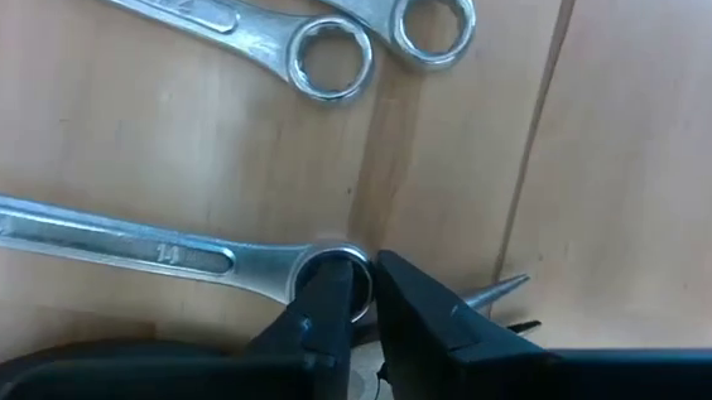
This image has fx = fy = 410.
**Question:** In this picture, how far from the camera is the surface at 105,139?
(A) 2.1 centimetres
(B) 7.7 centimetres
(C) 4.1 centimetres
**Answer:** B

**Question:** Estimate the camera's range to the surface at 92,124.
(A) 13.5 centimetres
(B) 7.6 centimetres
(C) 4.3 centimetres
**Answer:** B

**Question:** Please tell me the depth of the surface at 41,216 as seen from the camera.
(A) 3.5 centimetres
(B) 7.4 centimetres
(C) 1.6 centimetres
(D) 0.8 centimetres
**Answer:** B

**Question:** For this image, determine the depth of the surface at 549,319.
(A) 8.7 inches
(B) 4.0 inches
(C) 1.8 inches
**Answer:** B

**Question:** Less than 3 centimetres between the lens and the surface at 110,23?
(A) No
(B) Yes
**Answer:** A

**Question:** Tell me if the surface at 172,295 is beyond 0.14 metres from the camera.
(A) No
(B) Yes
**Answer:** A

